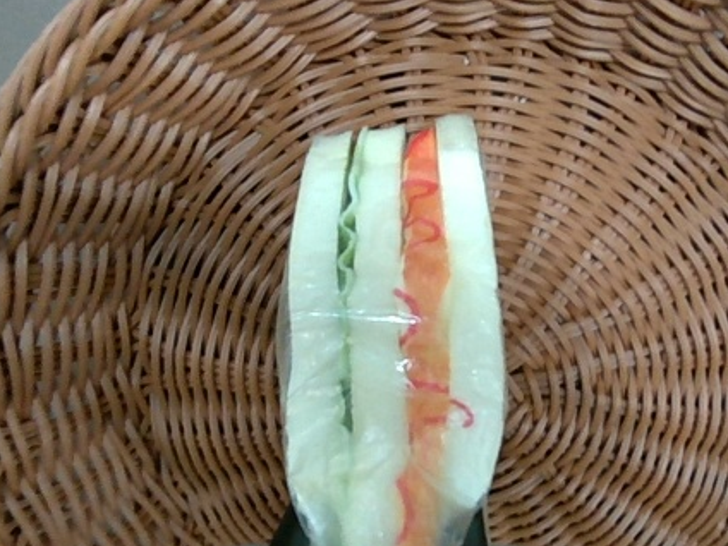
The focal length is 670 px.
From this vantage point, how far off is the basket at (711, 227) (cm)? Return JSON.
{"result_cm": 20.0}

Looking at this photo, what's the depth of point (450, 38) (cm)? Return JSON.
{"result_cm": 20.6}

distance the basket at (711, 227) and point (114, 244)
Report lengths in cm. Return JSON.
{"result_cm": 18.7}

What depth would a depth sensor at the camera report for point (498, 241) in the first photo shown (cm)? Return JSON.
{"result_cm": 21.0}

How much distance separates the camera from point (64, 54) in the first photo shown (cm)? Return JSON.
{"result_cm": 17.3}

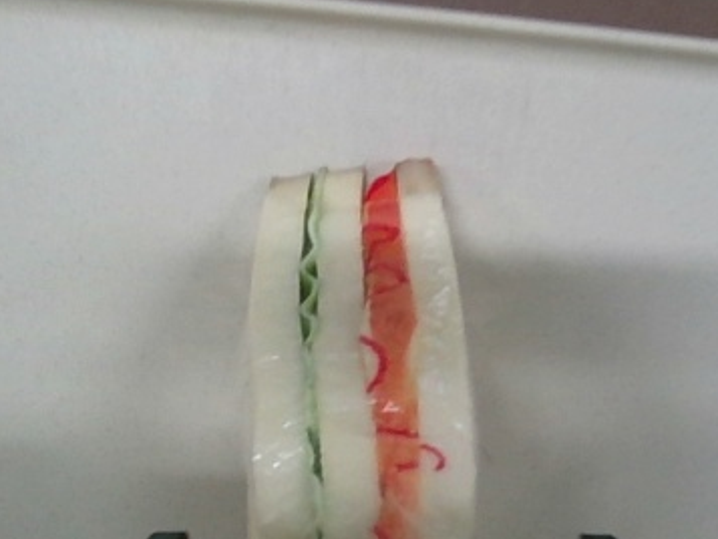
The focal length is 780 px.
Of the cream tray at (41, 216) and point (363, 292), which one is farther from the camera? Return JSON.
{"result": "cream tray at (41, 216)"}

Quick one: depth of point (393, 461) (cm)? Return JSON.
{"result_cm": 15.5}

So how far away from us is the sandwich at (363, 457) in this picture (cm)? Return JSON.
{"result_cm": 15.7}

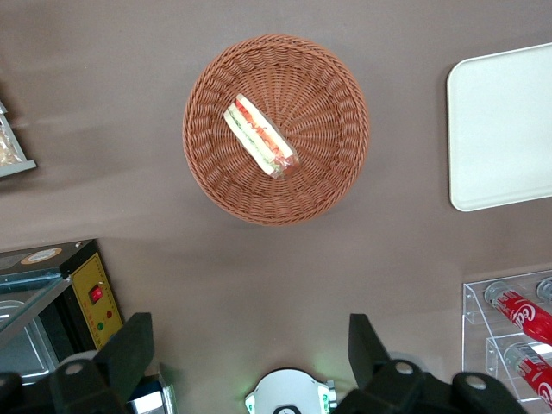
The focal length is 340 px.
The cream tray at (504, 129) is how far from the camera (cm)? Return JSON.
{"result_cm": 58.3}

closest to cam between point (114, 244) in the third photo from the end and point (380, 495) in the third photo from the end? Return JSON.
{"result": "point (380, 495) in the third photo from the end"}

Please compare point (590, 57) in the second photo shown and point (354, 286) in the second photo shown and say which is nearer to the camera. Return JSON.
{"result": "point (354, 286) in the second photo shown"}

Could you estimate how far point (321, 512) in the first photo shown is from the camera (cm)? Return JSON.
{"result_cm": 12.8}

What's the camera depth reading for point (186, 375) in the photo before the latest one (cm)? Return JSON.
{"result_cm": 23.0}

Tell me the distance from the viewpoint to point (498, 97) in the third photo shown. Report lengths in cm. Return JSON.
{"result_cm": 56.6}

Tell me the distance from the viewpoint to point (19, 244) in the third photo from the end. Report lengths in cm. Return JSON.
{"result_cm": 19.5}

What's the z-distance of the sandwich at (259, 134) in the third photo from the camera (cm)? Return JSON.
{"result_cm": 48.6}

